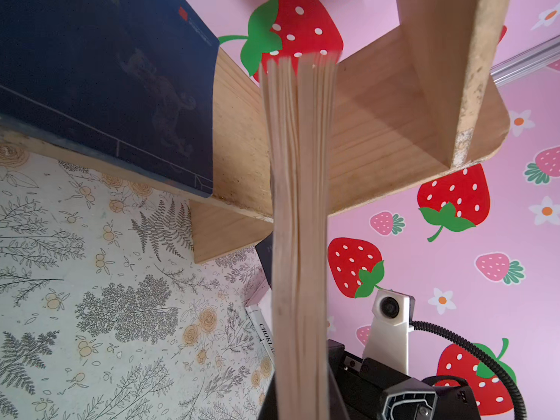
the spot at x=380, y=188 depth (from camera): 0.311 m
depth reading for the spot at x=90, y=372: 0.298 m
distance from camera to the spot at x=210, y=128: 0.208 m
the spot at x=396, y=40 ↔ the spot at x=86, y=271 distance: 0.479 m
Distance (the spot at x=348, y=335, the spot at x=96, y=3): 0.804 m
depth of the spot at x=348, y=335: 0.736 m
